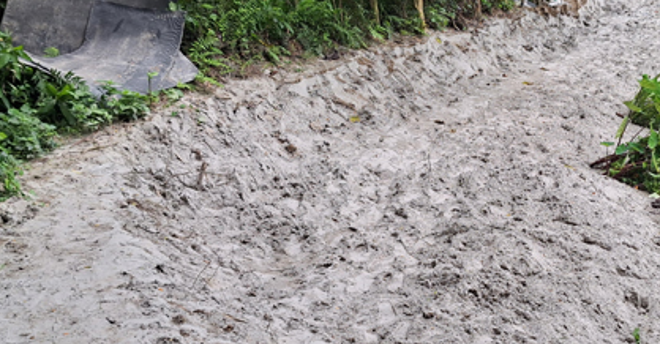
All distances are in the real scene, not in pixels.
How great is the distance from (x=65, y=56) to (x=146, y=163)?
1.31 metres

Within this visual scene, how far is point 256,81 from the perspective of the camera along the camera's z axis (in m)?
5.91

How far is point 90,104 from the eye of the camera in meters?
4.93

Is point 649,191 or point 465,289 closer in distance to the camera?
point 465,289

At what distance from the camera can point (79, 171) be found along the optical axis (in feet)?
14.1

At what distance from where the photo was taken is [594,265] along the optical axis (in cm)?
374

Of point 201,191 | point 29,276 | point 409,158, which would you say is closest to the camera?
point 29,276

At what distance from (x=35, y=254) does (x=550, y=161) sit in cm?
331

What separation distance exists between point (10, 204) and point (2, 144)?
0.74 metres

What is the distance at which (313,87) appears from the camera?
6171 millimetres

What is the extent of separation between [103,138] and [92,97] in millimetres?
413

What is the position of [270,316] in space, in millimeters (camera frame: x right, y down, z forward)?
(-269, 675, 3472)

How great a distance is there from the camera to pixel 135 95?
5.05 meters

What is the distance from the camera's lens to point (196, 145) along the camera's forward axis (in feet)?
16.4

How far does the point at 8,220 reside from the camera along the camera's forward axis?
3.77m

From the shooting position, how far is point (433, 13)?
26.7 ft

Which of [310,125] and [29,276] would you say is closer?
[29,276]

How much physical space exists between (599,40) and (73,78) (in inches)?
296

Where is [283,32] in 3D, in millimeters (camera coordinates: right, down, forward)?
(-408, -1260, 6596)

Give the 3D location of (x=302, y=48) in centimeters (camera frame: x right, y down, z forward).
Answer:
(-24, -114, 670)

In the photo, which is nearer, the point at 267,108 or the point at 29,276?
the point at 29,276

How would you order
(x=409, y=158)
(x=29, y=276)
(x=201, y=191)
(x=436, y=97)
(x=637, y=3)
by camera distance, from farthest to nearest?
1. (x=637, y=3)
2. (x=436, y=97)
3. (x=409, y=158)
4. (x=201, y=191)
5. (x=29, y=276)

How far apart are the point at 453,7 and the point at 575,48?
2097 millimetres
